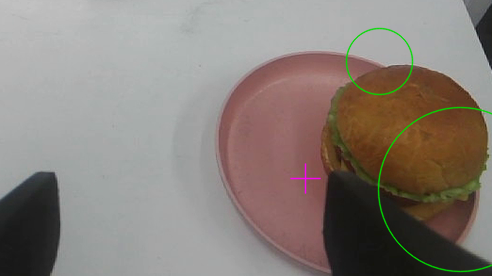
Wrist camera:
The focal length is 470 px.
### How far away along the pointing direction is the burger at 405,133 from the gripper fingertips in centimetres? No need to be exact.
17 centimeters

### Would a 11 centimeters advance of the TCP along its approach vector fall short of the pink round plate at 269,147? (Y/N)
Y

